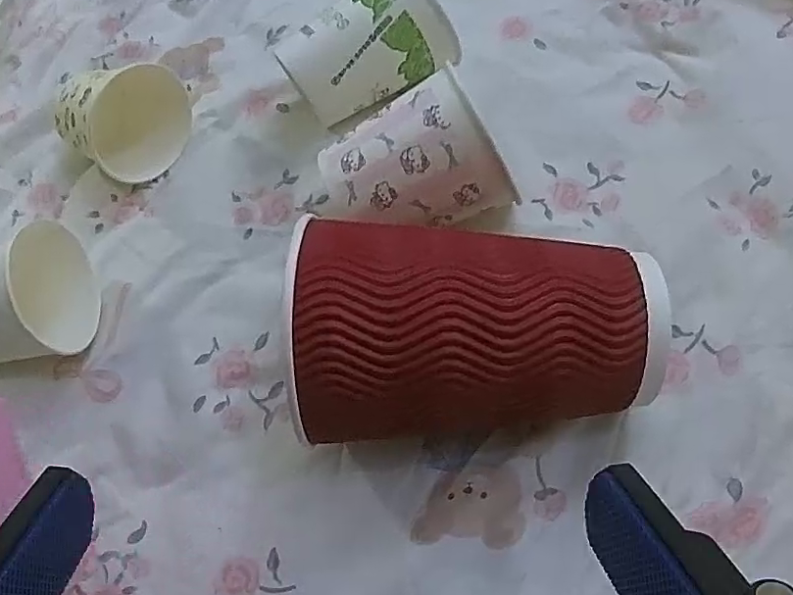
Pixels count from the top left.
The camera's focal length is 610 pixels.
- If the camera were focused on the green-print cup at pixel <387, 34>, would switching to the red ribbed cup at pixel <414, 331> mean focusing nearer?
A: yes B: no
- A
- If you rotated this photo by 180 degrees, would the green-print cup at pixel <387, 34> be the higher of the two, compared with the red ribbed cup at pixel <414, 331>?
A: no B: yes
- A
